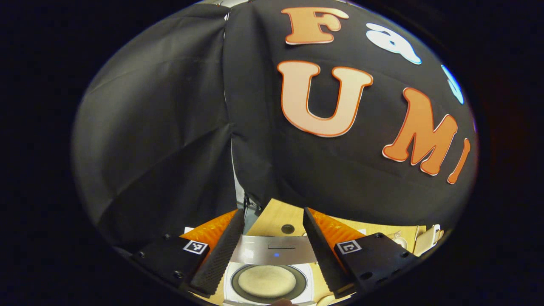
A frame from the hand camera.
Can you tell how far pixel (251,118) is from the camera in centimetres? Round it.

66 cm

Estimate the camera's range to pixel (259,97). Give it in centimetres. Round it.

58 cm

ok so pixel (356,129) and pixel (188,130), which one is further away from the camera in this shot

pixel (188,130)

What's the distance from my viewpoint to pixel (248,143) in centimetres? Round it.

77 cm

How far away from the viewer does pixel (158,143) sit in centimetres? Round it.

36 cm

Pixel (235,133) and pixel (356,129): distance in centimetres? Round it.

62 cm

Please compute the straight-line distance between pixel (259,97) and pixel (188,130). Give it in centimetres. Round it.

36 cm

